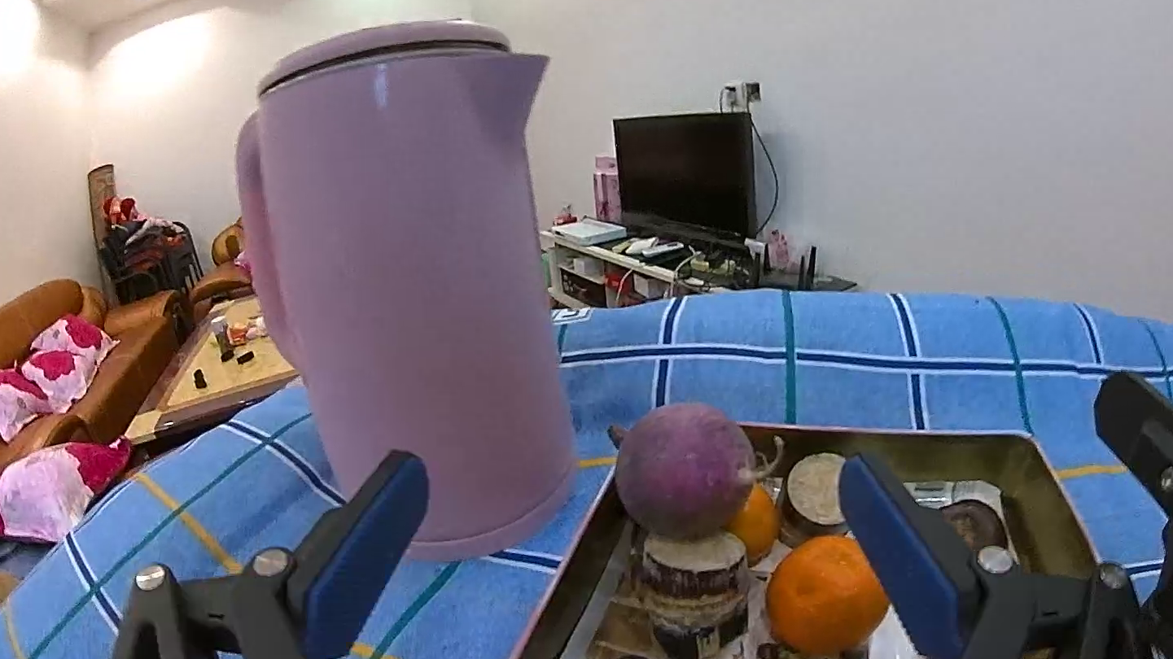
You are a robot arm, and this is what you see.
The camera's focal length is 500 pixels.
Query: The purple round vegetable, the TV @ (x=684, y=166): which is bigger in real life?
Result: the TV
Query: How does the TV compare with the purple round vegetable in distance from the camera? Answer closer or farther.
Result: farther
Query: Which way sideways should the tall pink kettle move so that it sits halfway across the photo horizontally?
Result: right
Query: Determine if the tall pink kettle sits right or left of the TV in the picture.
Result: left
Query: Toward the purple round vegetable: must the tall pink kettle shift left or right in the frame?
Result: right
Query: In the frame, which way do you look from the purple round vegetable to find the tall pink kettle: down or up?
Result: up
